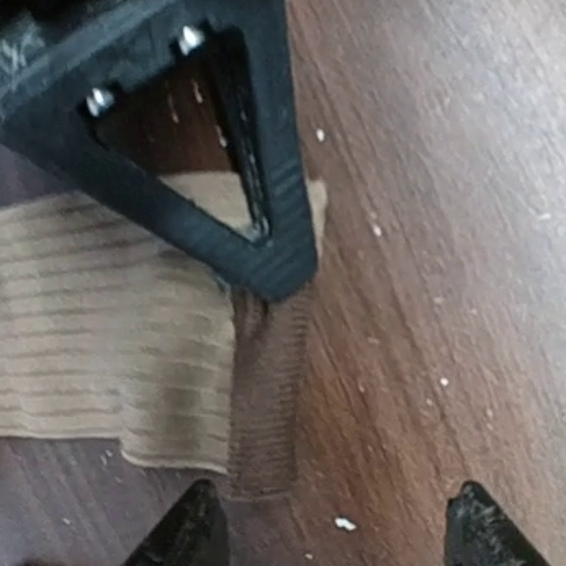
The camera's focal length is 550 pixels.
Projected onto the approach axis, the distance from the fingertips to the tan sock at pixel column 44, row 321 comes to 0.07 metres.
Relative to my fingers, the tan sock at pixel column 44, row 321 is on my left.
